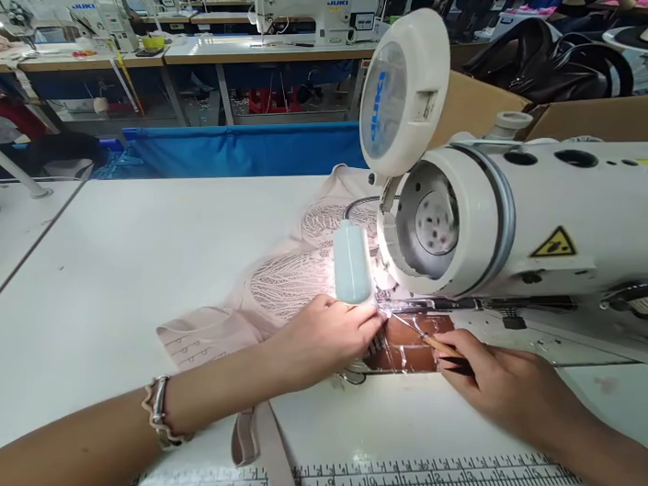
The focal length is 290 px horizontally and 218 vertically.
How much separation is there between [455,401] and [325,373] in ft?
0.427

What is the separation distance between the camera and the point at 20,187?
1.461 ft

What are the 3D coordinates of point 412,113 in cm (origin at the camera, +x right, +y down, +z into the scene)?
(4.4, -8.8, 15.6)

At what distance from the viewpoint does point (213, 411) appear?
0.210m

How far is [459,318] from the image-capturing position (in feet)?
1.154

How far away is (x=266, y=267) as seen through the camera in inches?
13.91

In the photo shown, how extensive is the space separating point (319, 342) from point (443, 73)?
246 mm

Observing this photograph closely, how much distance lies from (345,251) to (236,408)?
7.29 inches

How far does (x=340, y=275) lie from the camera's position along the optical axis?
0.229 meters

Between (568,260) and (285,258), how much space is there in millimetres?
269

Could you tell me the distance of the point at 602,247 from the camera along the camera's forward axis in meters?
0.151

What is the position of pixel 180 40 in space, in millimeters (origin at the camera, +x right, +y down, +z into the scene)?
(-688, -1293, 1291)

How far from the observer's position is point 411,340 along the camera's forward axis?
1.070 ft

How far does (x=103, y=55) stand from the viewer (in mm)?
1140

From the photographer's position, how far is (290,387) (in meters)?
0.240

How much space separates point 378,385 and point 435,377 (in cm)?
5.7

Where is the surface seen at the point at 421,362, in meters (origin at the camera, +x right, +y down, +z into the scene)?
(0.096, 0.161, 0.312)
